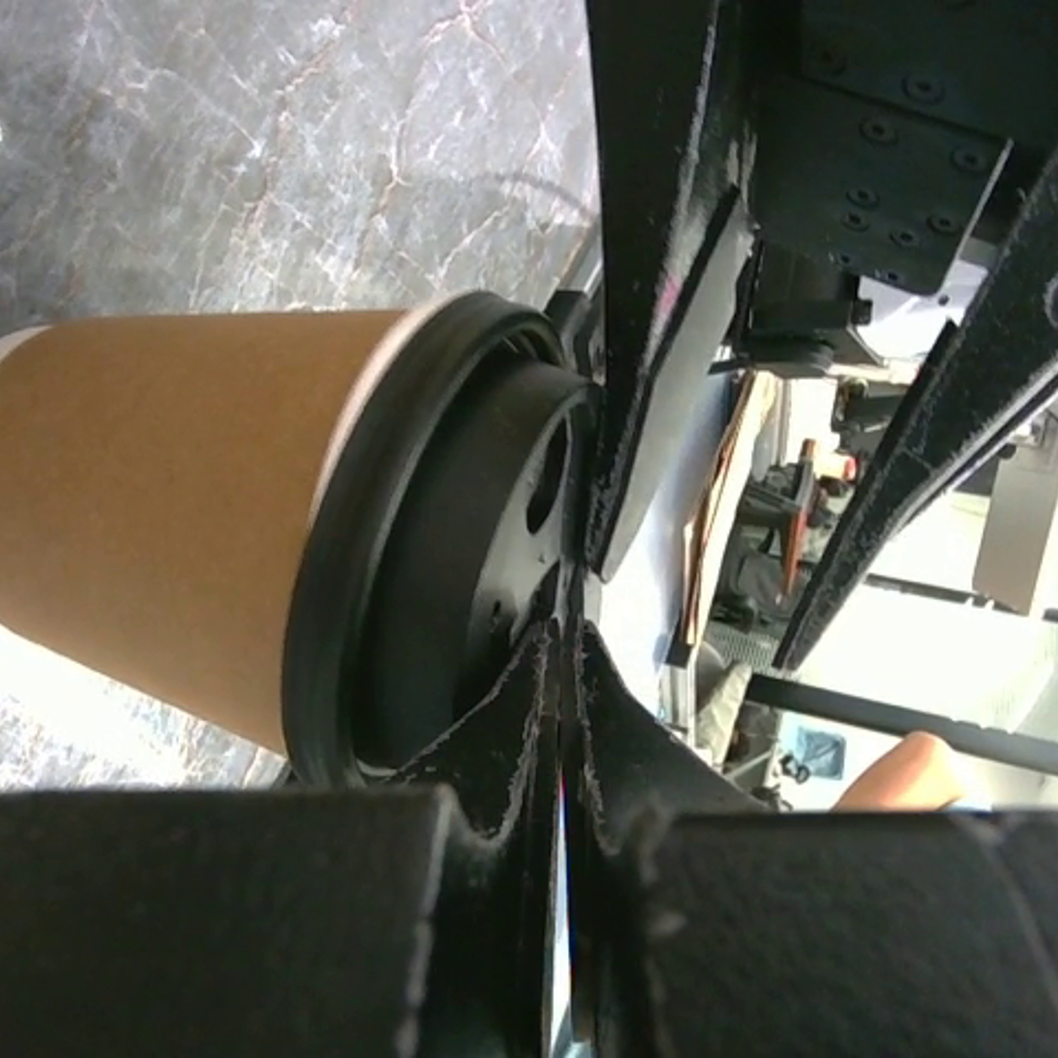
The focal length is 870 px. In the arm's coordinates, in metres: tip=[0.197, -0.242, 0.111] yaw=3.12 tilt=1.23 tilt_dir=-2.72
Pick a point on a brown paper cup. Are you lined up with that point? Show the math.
Brown paper cup: pixel (120, 474)
Spot straight below the gripper: (89, 537)
Offset right in the picture ≈ -0.034 m, ignoring height (the point only appears right of the landing spot because of the viewpoint)
Offset up in the picture ≈ 0.036 m
Picture right, in the arm's axes = (cos(yaw), sin(yaw)) = (cos(3.12), sin(3.12)) = (-1.000, 0.022)
Picture up, in the arm's axes = (-sin(yaw), cos(yaw)) = (-0.022, -1.000)
Move = offset right * picture right + offset up * picture up = -0.034 * (-1.000, 0.022) + 0.036 * (-0.022, -1.000) = (0.033, -0.037) m
Target = tip + move = (0.197, -0.242) + (0.033, -0.037) = (0.230, -0.279) m
Length of the move = sqrt(0.033^2 + (-0.037)^2) = 0.050 m
Lined up (within 0.02 m)? 0.050 >= 0.02, so no
